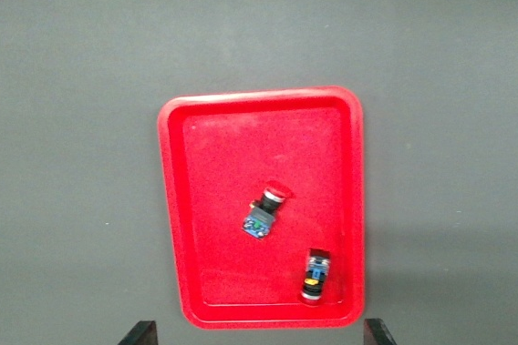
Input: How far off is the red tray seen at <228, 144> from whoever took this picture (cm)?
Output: 49.2
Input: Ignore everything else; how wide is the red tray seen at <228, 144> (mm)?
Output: 268
